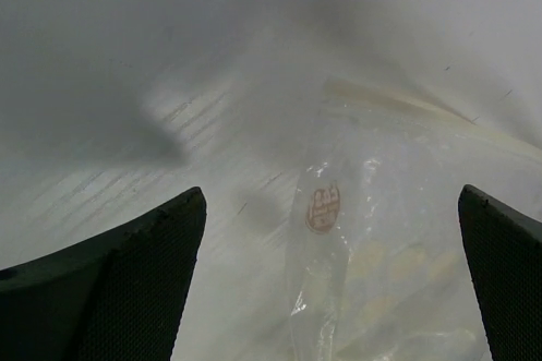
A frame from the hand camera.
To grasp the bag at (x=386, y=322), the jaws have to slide right.
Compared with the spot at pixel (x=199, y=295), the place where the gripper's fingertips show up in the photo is higher.
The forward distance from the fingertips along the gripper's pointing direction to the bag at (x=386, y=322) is 1.3 centimeters.
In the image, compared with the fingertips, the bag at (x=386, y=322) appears lower.
